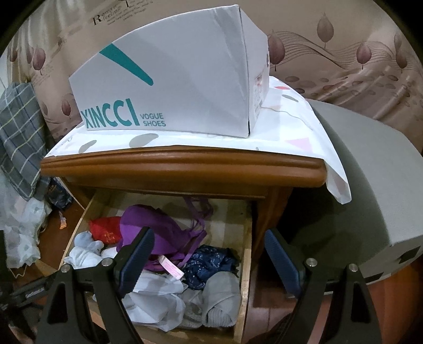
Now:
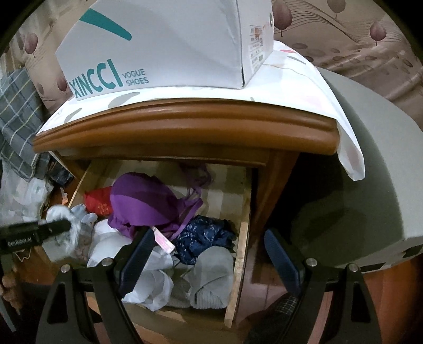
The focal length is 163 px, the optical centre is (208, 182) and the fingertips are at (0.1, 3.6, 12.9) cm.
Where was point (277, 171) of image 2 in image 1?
[274, 202]
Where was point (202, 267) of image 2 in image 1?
[210, 291]
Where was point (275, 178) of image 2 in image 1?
[272, 208]
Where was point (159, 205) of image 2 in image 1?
[166, 235]
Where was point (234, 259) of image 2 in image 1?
[240, 281]
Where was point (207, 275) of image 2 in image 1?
[216, 297]
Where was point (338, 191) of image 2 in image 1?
[328, 214]
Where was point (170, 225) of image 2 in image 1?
[176, 254]
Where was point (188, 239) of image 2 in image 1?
[196, 266]
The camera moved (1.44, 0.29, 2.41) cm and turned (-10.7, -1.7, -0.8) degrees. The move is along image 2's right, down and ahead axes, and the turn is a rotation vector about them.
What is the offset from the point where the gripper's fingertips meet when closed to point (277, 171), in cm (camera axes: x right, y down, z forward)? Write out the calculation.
Match in image 1: (274, 202)
Lens distortion: small
With the camera's turn undone = (274, 202) rotated by (10.7, 1.7, 0.8) degrees = (279, 172)
Parallax in x = 279 - 277 = 2 px, too small to triangulate
Depth by eye: about 16.4 cm
Right of the camera: about 7.4 cm
Down from the camera: about -1.2 cm
From the fingertips = (right, down, depth) - fingertips = (7.4, -1.2, 16.4) - (0.1, 3.6, 12.9) = (7.3, -4.8, 3.5) cm
Between the fingers? no
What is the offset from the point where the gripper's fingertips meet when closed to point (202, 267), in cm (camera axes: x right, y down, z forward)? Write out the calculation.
Match in image 1: (210, 291)
Lens distortion: too large to triangulate
Depth by eye: about 17.2 cm
Right of the camera: about -0.7 cm
Down from the camera: about 10.0 cm
From the fingertips = (right, down, depth) - fingertips = (-0.7, 10.0, 17.2) - (0.1, 3.6, 12.9) = (-0.8, 6.4, 4.3) cm
Between the fingers? no
